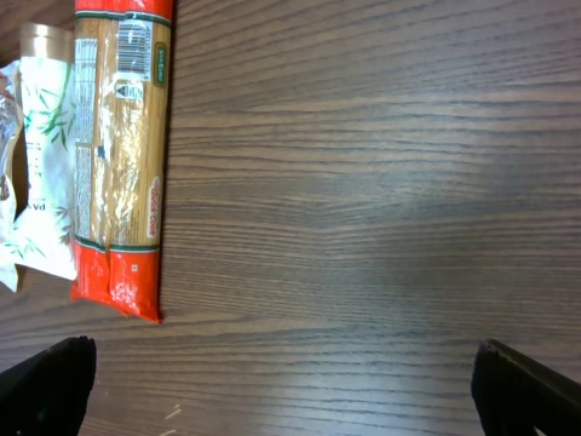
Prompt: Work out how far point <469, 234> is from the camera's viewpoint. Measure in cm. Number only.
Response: 26.1

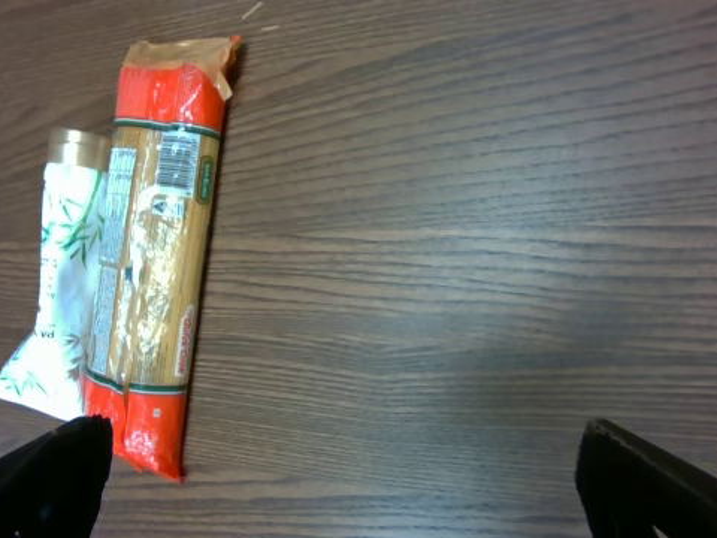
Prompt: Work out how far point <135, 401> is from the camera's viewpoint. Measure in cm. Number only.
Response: 32.5

